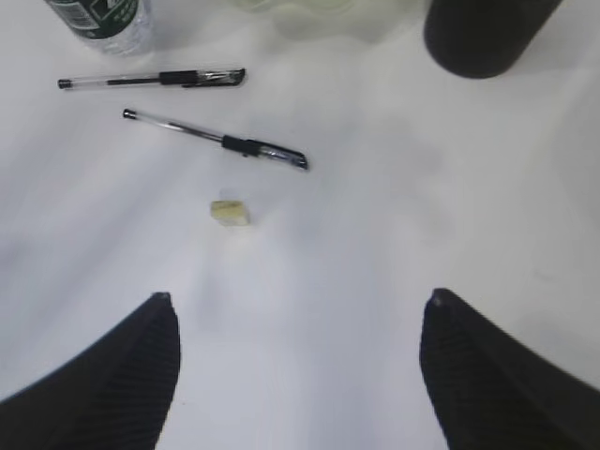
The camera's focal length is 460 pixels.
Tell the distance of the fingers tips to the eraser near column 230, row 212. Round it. 20 centimetres
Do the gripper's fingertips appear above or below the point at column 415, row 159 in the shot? below
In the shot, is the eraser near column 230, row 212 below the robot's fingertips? no
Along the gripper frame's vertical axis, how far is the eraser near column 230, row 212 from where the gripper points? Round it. down: 6 centimetres
